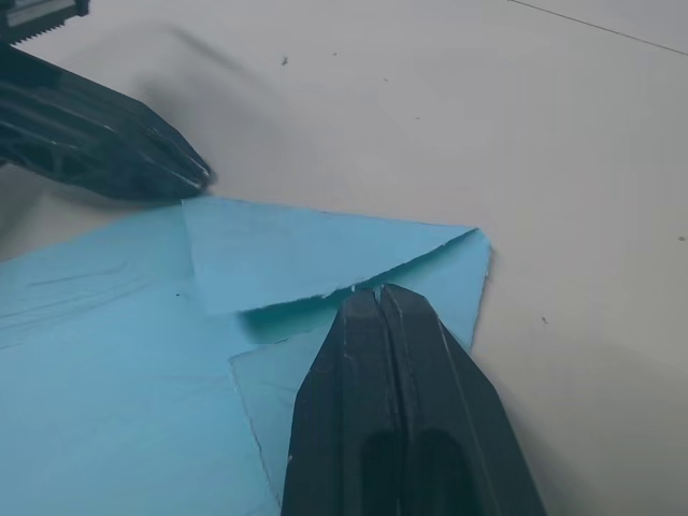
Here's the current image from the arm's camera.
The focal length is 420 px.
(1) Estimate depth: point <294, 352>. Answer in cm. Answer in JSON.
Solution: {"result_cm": 9.5}
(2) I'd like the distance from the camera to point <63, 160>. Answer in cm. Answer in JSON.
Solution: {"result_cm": 11.9}
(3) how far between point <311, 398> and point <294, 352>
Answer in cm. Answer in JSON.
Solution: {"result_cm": 3.3}
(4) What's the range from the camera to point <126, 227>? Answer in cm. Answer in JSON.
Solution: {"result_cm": 13.3}
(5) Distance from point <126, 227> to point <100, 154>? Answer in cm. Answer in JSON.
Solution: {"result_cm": 2.4}
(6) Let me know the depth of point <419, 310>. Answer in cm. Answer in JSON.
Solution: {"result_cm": 7.7}
